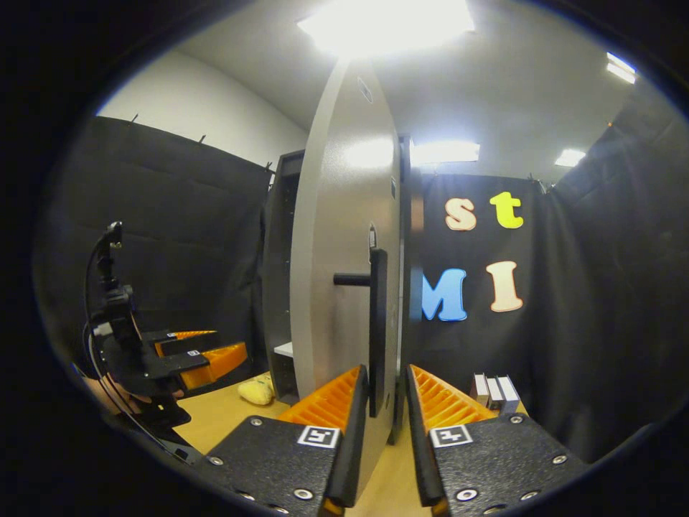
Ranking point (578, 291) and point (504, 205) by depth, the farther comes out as point (504, 205).
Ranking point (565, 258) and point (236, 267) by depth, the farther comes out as point (565, 258).
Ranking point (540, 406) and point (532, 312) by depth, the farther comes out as point (532, 312).
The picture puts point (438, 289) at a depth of 0.977m.
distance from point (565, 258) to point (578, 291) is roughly 0.197m
